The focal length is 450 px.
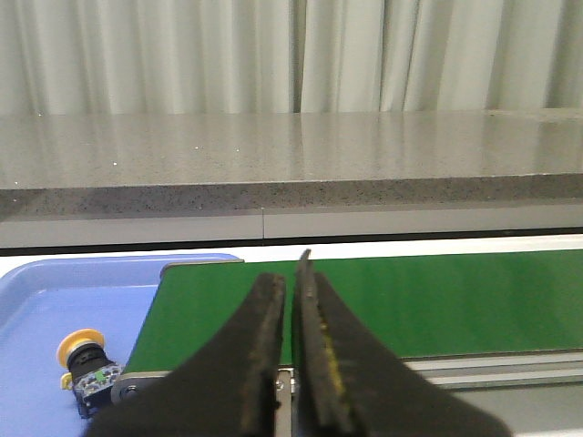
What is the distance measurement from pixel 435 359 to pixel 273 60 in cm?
85.4

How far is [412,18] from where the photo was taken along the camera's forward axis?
98.4 centimetres

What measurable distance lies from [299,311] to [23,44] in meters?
1.138

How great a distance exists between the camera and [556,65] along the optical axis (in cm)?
102.5

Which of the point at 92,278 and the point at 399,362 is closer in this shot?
the point at 399,362

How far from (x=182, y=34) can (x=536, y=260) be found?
858 mm

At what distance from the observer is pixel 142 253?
61.0 centimetres

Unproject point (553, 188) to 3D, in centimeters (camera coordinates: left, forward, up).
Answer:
(-35.1, 61.0, 1.5)

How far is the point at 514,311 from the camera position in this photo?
0.357 m

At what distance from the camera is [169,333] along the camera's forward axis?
0.341 m

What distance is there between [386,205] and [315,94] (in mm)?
511

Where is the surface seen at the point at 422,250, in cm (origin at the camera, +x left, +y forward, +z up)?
(-17.4, 60.0, -6.8)

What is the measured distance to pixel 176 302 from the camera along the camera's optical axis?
0.378 m

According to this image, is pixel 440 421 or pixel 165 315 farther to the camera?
pixel 165 315

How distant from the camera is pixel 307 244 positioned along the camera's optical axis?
2.070 feet

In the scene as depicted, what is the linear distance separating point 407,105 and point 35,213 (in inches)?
31.21

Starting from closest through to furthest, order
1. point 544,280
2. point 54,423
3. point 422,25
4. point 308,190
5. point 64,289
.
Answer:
point 54,423 < point 544,280 < point 64,289 < point 308,190 < point 422,25

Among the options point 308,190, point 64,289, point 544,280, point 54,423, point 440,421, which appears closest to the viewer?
point 440,421

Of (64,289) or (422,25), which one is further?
(422,25)

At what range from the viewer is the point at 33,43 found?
988 millimetres

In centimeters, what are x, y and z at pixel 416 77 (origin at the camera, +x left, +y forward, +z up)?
(-28.3, 102.4, 27.7)

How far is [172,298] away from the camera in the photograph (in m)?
0.385

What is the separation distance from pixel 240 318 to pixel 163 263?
1.513ft
